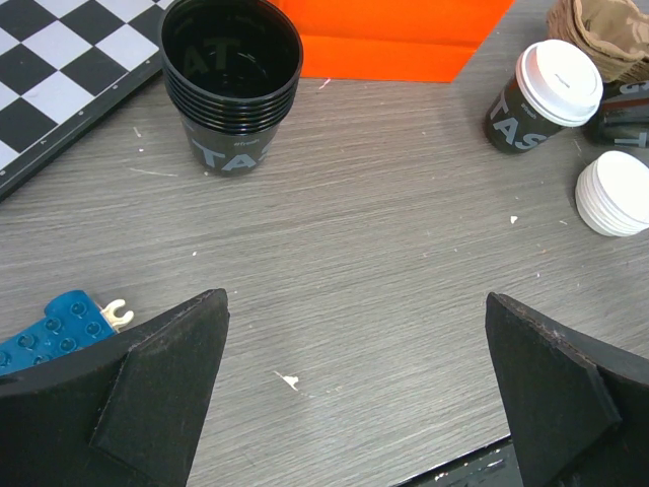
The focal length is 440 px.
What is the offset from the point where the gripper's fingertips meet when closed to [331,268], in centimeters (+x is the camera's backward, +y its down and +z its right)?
(-23.7, 0.3, -0.4)

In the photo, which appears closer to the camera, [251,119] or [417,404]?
[251,119]

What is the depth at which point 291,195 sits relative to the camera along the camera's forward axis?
0.401 m

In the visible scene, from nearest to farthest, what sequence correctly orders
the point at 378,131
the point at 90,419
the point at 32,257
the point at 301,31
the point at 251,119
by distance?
the point at 90,419, the point at 251,119, the point at 32,257, the point at 301,31, the point at 378,131

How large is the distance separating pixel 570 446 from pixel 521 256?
0.384 meters

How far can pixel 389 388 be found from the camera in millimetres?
363

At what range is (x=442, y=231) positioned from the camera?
16.69 inches

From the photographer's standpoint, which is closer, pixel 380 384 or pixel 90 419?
pixel 90 419

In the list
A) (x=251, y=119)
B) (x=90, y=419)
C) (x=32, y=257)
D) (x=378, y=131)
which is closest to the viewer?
(x=90, y=419)

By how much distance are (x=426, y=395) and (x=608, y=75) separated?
0.424m

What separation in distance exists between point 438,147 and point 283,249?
0.665ft

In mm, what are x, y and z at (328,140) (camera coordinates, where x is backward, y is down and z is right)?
(-429, -100, 4)

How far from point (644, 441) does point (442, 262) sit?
14.05 inches

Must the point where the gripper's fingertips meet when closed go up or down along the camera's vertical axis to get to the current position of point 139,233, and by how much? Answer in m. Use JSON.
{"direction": "up", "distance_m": 0.026}

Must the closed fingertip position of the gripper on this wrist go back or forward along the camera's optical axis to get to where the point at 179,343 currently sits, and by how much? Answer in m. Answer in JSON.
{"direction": "back", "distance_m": 0.035}

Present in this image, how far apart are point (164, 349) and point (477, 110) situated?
0.470 metres

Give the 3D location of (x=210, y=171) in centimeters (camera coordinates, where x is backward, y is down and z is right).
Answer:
(-39.1, -6.2, -9.8)

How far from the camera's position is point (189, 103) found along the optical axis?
0.281 meters

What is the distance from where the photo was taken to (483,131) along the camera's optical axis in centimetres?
47.8

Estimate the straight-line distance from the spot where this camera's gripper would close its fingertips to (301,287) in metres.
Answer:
0.229

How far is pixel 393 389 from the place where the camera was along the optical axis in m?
0.363

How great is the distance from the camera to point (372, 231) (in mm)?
407

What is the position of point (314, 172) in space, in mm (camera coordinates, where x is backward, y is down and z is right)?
(-414, -66, -8)

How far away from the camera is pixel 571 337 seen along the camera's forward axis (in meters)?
0.095

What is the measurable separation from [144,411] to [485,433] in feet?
1.144

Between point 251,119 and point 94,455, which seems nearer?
point 94,455

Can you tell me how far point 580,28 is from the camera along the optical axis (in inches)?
17.86
